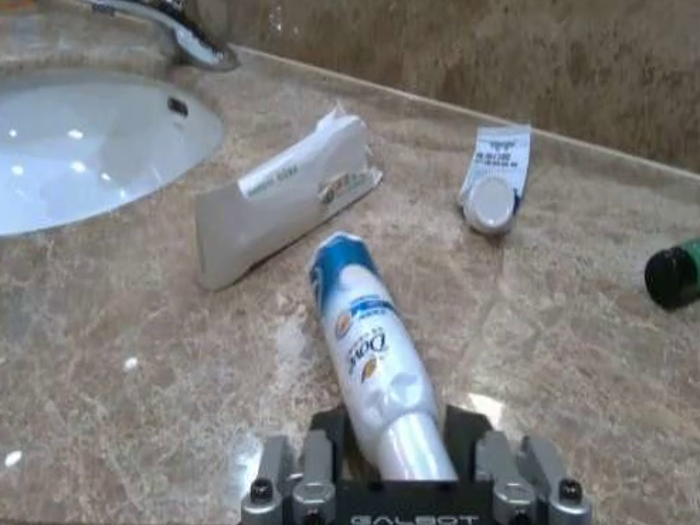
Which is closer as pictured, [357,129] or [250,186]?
[250,186]

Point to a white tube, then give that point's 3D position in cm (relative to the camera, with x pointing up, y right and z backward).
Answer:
[369, 357], at (-3.2, 0.9, -20.8)

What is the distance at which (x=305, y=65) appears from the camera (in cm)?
62.8

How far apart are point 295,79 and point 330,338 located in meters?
0.421

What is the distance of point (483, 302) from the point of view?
285 mm

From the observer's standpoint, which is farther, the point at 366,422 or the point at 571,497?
the point at 366,422

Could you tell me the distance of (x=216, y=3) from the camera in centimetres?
69.9

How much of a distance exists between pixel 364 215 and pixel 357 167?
32 millimetres

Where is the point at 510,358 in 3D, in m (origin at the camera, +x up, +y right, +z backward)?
(-0.041, 0.090, -0.252)

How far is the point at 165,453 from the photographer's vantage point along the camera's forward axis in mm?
217

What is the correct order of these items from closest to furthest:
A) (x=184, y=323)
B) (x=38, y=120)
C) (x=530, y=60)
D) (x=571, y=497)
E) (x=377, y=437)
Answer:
(x=571, y=497), (x=377, y=437), (x=184, y=323), (x=530, y=60), (x=38, y=120)

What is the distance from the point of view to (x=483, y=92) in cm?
48.7

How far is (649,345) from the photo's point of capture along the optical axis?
9.96 inches

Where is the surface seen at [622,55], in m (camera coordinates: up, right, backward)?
(0.137, 0.242, -0.397)

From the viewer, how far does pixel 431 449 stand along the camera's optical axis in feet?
0.585

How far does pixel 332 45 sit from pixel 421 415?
0.478m

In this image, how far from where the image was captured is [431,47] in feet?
1.672

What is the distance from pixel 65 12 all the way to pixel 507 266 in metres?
0.924
